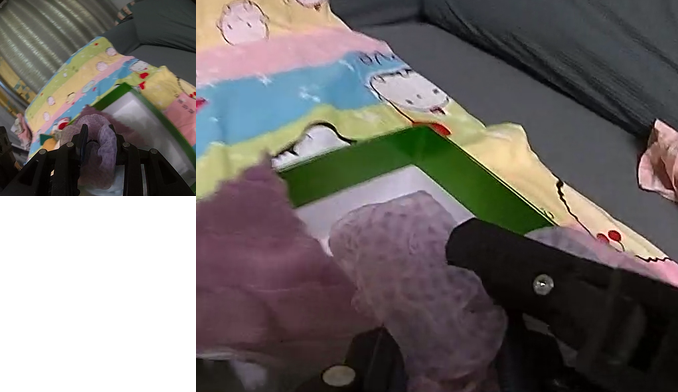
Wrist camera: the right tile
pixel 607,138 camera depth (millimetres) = 532
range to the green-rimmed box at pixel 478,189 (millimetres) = 248
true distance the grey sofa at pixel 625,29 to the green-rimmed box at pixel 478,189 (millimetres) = 458
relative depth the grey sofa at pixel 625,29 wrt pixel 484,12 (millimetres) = -112
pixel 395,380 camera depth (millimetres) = 82
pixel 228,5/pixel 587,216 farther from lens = pixel 228,5
